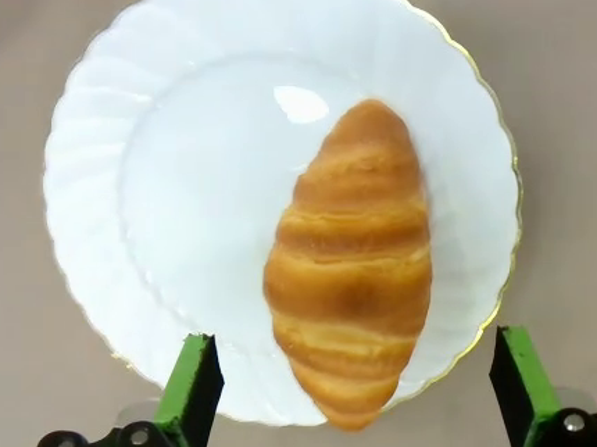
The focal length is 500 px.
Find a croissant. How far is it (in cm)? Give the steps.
Pixel: (349, 264)
Edges: (275, 237), (429, 286)
Apparent size = sqrt((429 - 275)^2 + (286 - 237)^2) = 162 px
Physical size ≈ 6.3 cm
Distance from the camera = focal length * physical size / apparent size = 500 * 6.3 / 162 = 19.4 cm
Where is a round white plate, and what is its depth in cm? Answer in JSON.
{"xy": [200, 104], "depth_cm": 20.3}
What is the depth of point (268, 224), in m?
0.215
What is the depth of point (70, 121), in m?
0.205
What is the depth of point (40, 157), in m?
0.227
